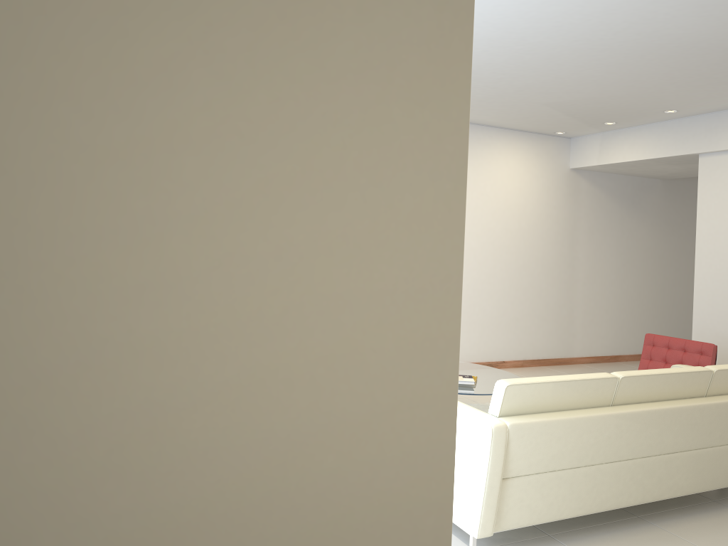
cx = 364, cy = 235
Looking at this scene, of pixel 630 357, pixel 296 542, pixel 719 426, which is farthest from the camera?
pixel 630 357

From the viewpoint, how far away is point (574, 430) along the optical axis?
128 inches

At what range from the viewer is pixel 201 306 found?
90cm

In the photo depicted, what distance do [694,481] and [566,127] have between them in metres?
5.26

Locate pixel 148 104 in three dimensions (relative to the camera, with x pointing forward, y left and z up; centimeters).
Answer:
(86, 29, 18)

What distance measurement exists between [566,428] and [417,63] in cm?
269

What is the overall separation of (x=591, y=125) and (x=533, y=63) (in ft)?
9.45

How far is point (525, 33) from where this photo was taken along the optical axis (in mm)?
4693

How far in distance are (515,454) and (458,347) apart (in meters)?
2.28

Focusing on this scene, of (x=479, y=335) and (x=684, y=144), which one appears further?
(x=479, y=335)

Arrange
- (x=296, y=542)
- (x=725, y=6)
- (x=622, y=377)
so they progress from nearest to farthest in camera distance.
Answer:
(x=296, y=542) → (x=622, y=377) → (x=725, y=6)

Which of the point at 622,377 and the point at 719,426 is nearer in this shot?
the point at 622,377

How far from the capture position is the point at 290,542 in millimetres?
956

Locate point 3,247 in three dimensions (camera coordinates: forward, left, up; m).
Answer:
(0.79, 0.45, -0.01)

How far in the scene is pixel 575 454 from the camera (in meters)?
3.29

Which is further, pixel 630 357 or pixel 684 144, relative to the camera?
pixel 630 357

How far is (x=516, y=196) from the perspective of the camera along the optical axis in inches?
333

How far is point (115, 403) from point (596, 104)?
6836mm

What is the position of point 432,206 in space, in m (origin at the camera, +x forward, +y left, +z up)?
(1.06, -0.12, 0.05)

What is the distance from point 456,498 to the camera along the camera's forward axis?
3242 mm

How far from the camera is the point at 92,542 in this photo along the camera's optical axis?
0.84 meters

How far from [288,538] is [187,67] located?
2.33 feet

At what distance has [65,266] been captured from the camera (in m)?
0.82
